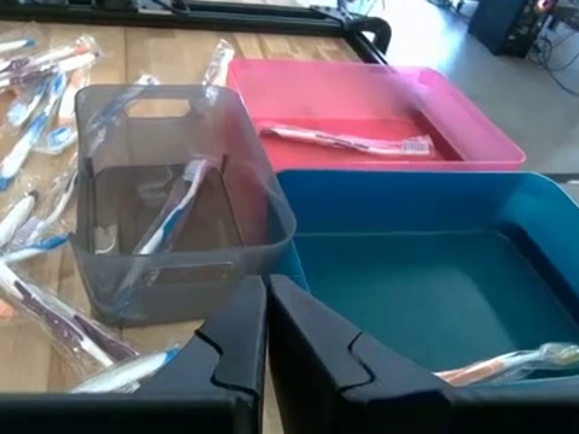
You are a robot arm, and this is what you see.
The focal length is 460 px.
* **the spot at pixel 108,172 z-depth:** 409 millimeters
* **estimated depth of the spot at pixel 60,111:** 455 millimeters
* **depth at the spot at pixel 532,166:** 2318 millimeters
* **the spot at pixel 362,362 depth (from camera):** 67 millimeters
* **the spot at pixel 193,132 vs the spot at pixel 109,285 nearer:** The spot at pixel 109,285
